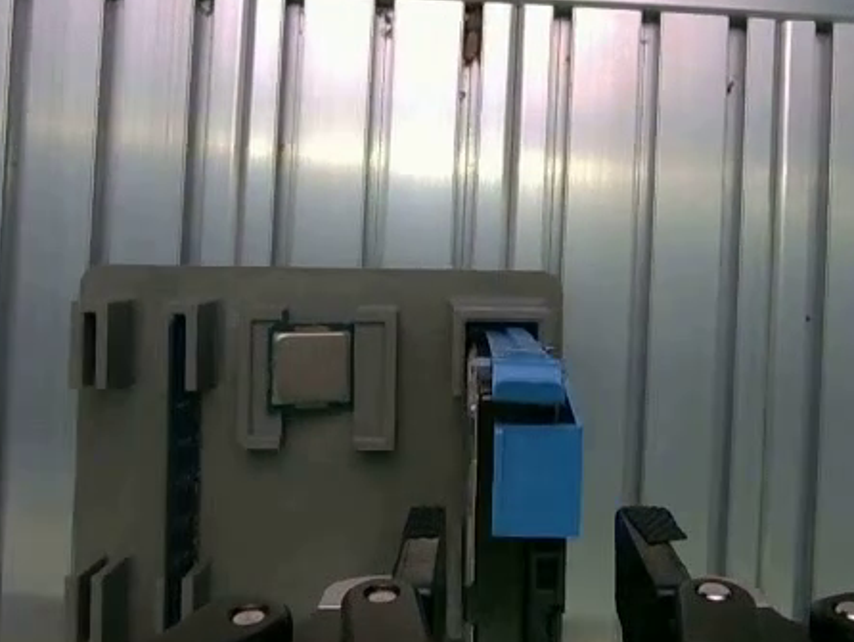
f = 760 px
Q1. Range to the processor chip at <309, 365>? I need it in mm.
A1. 317

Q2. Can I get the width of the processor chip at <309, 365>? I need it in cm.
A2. 3.3

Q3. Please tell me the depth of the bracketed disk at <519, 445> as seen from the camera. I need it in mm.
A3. 176

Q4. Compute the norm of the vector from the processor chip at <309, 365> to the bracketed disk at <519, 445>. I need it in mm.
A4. 162

